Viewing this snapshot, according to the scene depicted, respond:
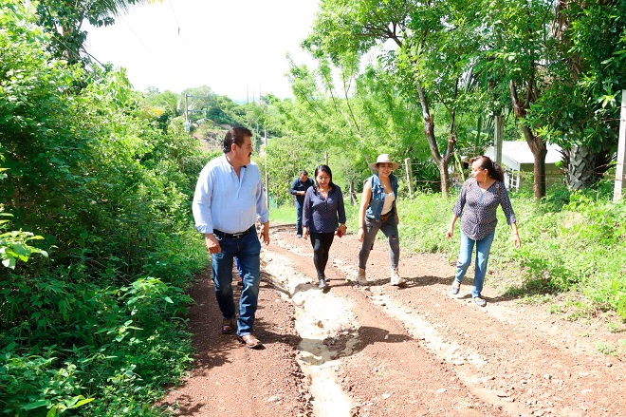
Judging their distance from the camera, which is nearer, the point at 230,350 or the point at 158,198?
the point at 230,350

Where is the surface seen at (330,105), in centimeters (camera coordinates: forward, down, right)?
(1909, -443, 76)

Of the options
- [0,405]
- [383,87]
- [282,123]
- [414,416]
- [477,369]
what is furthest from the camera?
[282,123]

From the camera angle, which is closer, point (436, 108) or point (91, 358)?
point (91, 358)

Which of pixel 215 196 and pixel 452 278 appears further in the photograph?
pixel 452 278

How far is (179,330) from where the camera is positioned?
14.6 feet

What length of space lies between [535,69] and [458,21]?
5.86ft

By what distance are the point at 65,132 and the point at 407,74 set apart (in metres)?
9.96

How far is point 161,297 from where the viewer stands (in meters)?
4.05

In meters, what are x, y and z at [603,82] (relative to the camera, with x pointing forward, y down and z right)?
(6.44, -1.84, 4.24)

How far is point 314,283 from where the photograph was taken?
6852mm

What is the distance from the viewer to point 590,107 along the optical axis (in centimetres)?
702

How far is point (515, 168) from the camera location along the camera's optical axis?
72.4 ft

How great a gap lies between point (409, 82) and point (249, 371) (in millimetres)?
10895

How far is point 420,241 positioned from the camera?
29.5ft

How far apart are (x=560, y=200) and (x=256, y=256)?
6388 millimetres

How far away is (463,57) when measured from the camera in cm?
798

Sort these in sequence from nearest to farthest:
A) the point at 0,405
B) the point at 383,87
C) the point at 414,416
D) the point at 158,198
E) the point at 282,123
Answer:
the point at 0,405 < the point at 414,416 < the point at 158,198 < the point at 383,87 < the point at 282,123

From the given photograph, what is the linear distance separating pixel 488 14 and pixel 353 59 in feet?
33.8

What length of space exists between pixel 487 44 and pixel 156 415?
7.95m

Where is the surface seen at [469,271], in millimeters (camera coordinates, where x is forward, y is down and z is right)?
(6801, 965, 2404)

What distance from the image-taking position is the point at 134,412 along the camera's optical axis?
2.90 metres

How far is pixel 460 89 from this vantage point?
42.4ft
